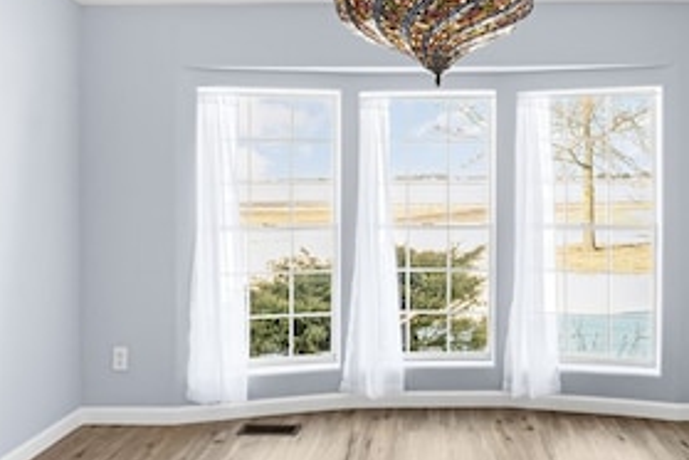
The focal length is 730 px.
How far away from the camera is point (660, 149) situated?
171 inches

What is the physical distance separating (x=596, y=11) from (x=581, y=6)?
10cm

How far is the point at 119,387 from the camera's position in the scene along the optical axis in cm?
470

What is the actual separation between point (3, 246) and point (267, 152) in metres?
1.63

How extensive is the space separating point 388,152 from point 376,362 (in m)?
1.32

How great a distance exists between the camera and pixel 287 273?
4.86 m

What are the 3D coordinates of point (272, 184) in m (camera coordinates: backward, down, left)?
(-4.83, -0.31, 0.43)

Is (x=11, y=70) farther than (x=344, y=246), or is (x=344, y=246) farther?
(x=344, y=246)

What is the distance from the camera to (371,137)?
4670mm

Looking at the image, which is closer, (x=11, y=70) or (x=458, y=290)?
(x=11, y=70)

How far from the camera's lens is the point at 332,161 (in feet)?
15.8

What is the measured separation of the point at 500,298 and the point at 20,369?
2.72m

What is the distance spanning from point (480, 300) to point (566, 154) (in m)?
1.10

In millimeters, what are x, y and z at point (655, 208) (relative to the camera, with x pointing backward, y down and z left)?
(-4401, -134, -1968)

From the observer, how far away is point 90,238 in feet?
15.4

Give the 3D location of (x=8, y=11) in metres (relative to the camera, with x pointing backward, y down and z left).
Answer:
(-3.79, -1.09, 1.63)

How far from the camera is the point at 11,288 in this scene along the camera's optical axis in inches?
154

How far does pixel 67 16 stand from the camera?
4451 mm

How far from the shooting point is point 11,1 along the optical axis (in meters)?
3.81

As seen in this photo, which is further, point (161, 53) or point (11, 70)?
point (161, 53)

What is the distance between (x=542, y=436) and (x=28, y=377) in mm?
2761
